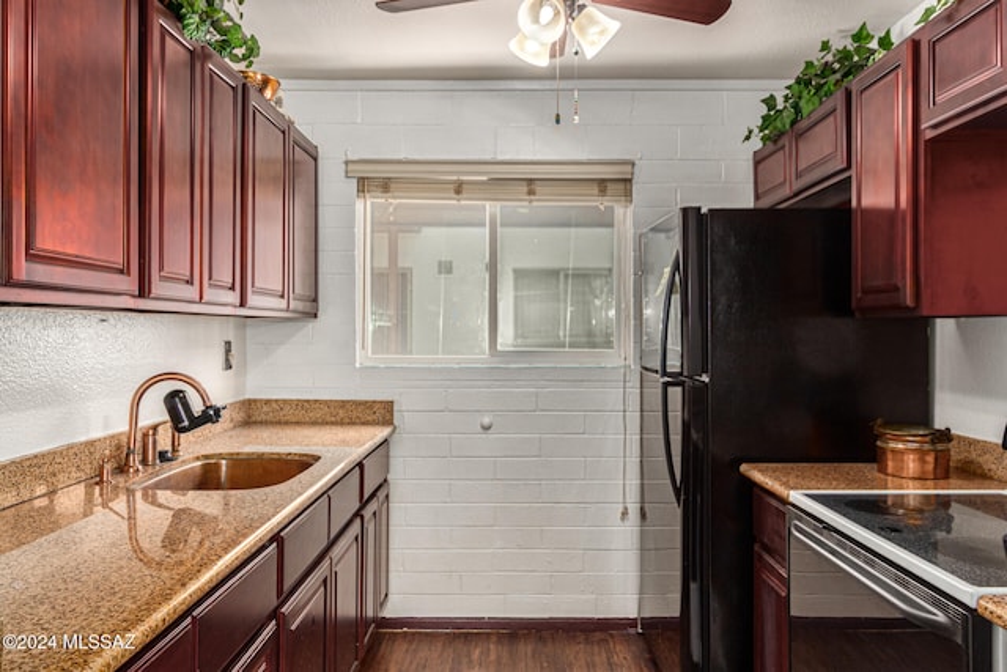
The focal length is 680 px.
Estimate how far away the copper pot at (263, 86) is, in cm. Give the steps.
Opposite edges: (241, 70), (275, 99)
Real size ≈ 16.1 cm
Size in the image = sqrt((275 - 241)^2 + (99 - 70)^2) = 45 px
Depth = focal length * real size / size in the image = 680 * 16.1 / 45 = 243.3 cm
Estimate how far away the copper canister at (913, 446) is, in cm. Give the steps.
Opposite edges: (875, 449), (950, 449)
Real size ≈ 22.4 cm
Size in the image = 950 - 875 = 75 px
Depth = focal length * real size / size in the image = 680 * 22.4 / 75 = 203.1 cm
